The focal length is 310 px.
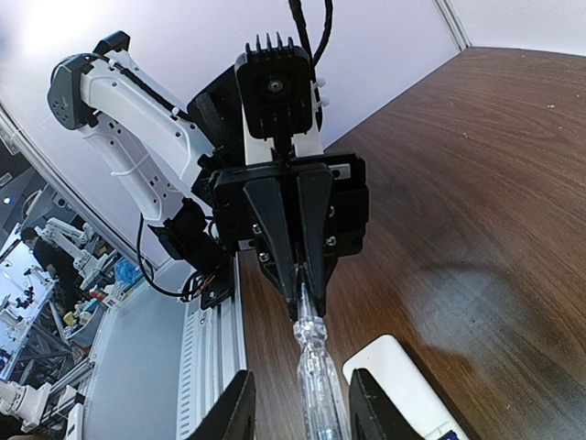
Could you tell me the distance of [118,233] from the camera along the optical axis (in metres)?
0.699

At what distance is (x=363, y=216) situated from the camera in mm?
206

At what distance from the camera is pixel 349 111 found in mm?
661

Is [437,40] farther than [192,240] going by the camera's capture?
Yes

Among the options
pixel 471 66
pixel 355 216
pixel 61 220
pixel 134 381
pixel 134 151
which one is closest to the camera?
pixel 355 216

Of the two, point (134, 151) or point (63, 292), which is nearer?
point (134, 151)

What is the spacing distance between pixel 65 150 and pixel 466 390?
0.833 meters

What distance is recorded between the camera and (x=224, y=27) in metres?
0.546

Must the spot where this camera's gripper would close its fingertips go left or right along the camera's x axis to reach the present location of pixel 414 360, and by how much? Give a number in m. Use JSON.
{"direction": "right", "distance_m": 0.096}

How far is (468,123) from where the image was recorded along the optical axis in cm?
40.5

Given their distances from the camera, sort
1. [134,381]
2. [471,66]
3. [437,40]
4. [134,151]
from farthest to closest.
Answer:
[437,40] > [471,66] > [134,381] > [134,151]

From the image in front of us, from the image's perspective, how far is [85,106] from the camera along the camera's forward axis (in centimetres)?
29.4

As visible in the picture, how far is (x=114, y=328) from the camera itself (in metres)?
0.683

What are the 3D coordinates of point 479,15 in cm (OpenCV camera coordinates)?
(42.2, -47.1, 52.8)

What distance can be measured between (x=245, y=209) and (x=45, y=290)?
3252mm

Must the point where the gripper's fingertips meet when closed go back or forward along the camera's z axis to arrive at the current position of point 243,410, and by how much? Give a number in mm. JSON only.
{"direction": "back", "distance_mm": 19}

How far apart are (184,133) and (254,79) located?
176 mm

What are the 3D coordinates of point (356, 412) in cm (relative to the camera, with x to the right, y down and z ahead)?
(1.7, 5.7, 7.9)

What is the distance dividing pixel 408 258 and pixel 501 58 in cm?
50.0

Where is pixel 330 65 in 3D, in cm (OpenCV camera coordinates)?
(7.2, -32.9, 61.5)

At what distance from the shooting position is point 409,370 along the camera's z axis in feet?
0.685

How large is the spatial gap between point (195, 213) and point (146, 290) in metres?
0.370

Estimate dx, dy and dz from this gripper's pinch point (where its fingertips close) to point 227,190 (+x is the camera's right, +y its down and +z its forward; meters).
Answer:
(-0.043, -0.071, 0.088)

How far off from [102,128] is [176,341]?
350 mm

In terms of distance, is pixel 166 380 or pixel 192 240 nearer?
pixel 166 380

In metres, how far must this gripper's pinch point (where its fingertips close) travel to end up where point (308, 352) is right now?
0.012

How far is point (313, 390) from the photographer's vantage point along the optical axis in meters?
0.086
